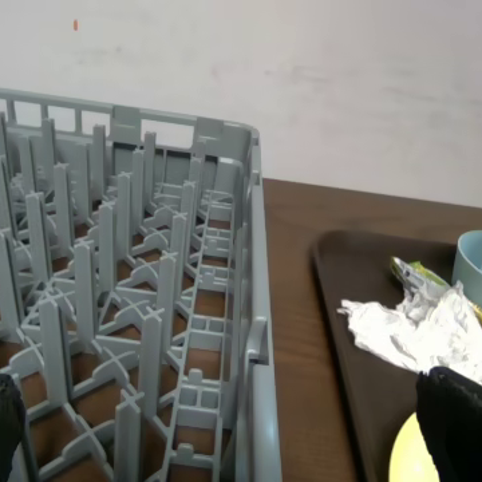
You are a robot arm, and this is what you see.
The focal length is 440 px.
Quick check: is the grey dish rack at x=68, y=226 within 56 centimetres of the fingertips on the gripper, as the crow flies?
yes
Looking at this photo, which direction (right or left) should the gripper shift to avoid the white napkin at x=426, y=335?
left
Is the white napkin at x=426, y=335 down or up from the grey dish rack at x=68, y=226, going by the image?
down
